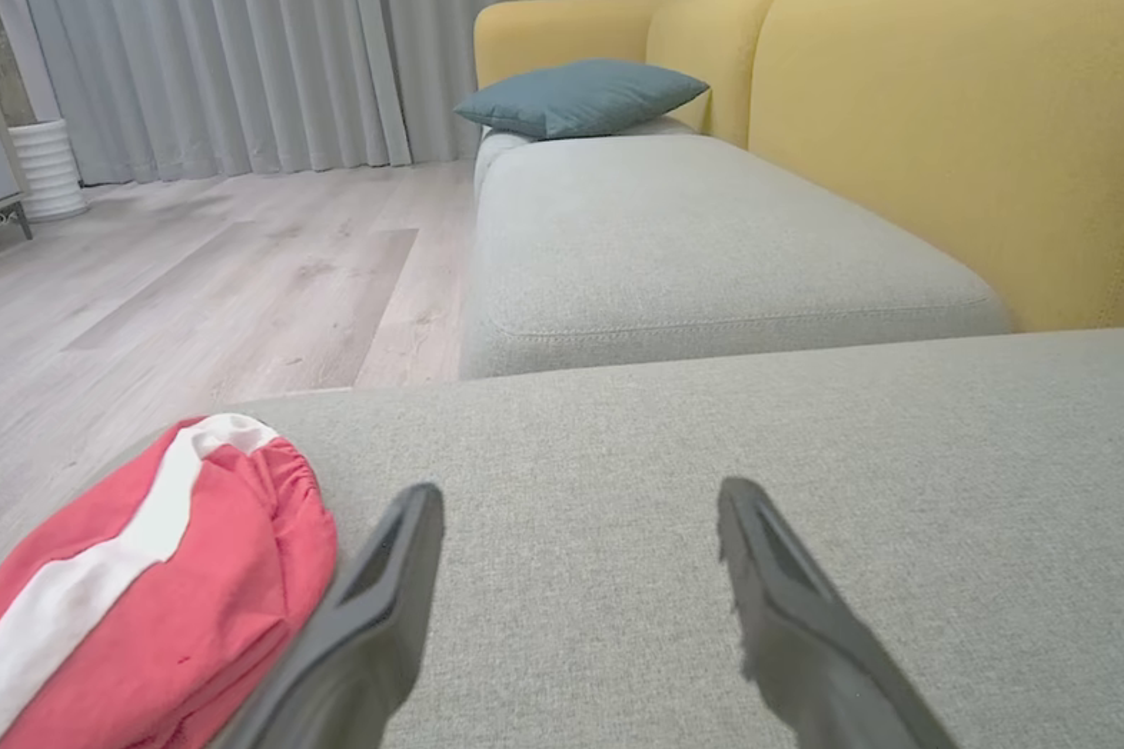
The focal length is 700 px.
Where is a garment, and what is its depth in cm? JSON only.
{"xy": [20, 709], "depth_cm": 19.9}
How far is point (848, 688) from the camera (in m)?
0.068
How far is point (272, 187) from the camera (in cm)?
314.4
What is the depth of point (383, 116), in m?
3.414
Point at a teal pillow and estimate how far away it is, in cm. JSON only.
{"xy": [598, 95], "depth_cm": 162.3}
